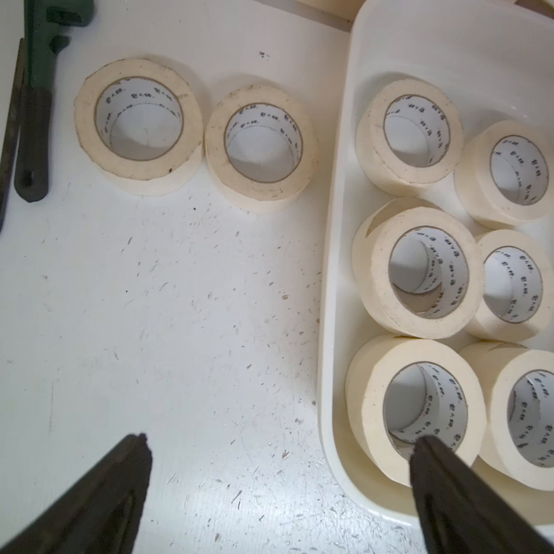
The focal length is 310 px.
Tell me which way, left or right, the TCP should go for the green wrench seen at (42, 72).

left

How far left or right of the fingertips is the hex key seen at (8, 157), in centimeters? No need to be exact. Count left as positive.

+27

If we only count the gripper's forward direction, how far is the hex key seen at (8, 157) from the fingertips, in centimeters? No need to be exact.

25

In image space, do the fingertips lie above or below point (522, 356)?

below

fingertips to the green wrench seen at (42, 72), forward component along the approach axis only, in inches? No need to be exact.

12

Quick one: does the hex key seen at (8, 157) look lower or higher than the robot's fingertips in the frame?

higher

